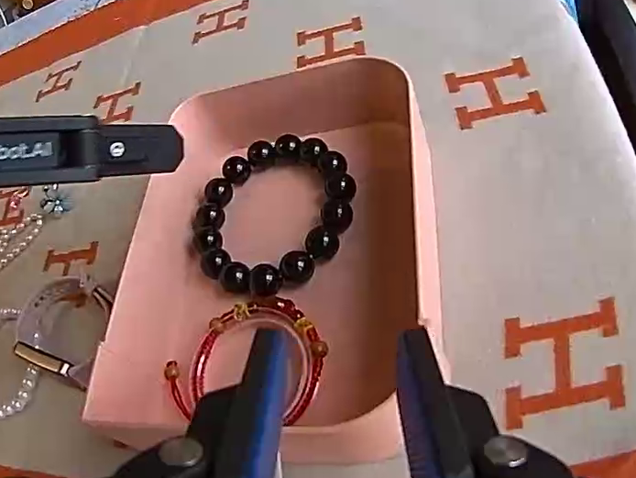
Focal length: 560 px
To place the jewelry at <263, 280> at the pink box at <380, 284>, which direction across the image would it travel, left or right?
right
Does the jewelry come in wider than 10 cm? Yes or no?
no
